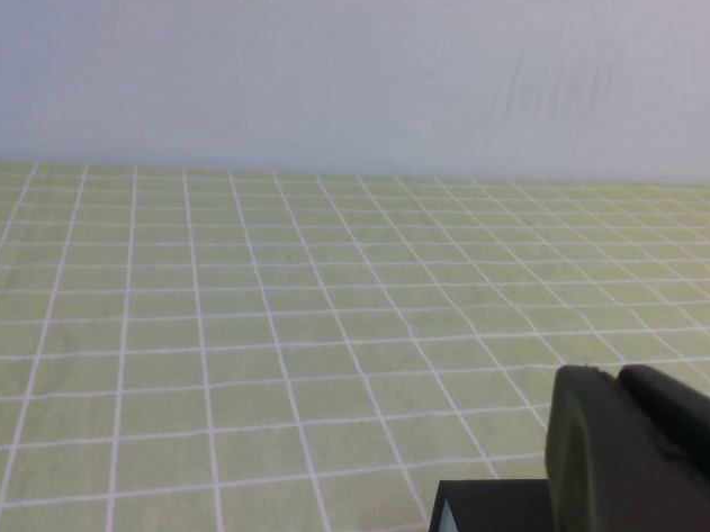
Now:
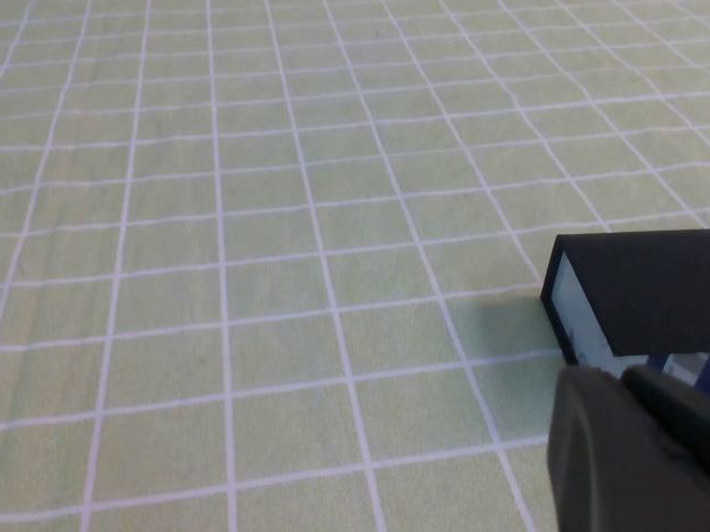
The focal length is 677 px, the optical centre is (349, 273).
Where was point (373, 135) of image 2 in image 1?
[277, 358]
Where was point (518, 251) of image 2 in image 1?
[407, 487]
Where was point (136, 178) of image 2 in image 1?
[35, 395]
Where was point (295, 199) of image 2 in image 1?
[195, 423]
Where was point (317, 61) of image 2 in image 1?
[231, 280]
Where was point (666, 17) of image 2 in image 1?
[543, 259]
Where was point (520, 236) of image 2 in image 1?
[410, 471]
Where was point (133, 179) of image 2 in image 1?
[32, 396]
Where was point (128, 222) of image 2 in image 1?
[20, 444]
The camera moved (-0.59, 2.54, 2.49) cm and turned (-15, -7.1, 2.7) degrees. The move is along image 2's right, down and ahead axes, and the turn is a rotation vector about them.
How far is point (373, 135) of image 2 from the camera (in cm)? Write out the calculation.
Same point in image 1: (277, 358)
Lens distortion: small
Without the rotation = (277, 358) rotated by (15, 7.1, -2.7) degrees = (361, 181)
Disparity in y = 181 - 135 = 46 px
Pixels from centre = 181 - 273 = -92 px
Depth = (focal length * move down - pixels from centre * move ahead) / disparity = (677 * 2.54 - (-92) * 2.49) / 46 = (1719.58 - (-229.08)) / 46 = 1948.66 / 46 = 42.4 cm
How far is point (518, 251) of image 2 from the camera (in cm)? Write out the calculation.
Same point in image 1: (407, 487)
Lens distortion: small
Without the rotation = (407, 487) rotated by (15, 7.1, -2.7) degrees = (494, 300)
Disparity in y = 300 - 251 = 49 px
Pixels from centre = 300 - 273 = 27 px
Depth = (focal length * move down - pixels from centre * move ahead) / disparity = (677 * 2.54 - 27 * 2.49) / 49 = (1719.58 - 67.23) / 49 = 1652.35 / 49 = 33.7 cm
